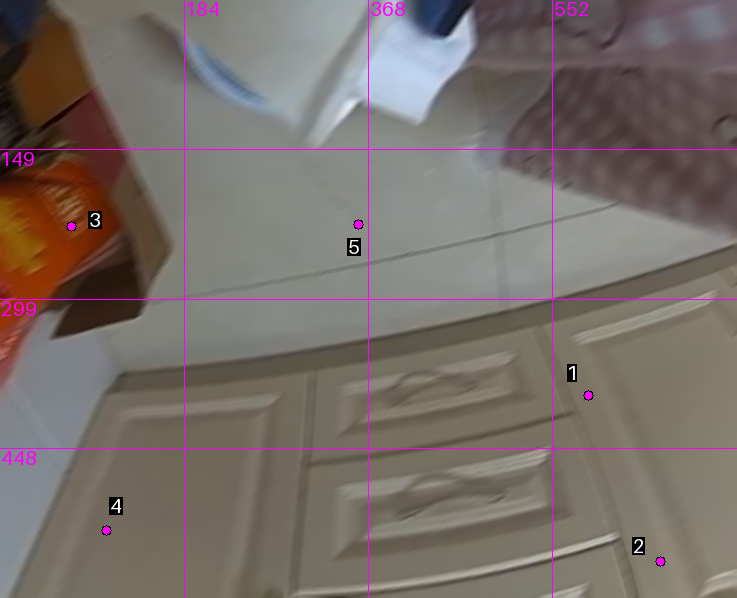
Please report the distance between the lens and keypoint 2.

About 60.1 centimetres from the camera.

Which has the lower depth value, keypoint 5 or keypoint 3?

Keypoint 3 is closest.

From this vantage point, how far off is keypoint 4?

Maybe 78.1 centimetres.

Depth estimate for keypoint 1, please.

Estimated at 85.6 centimetres.

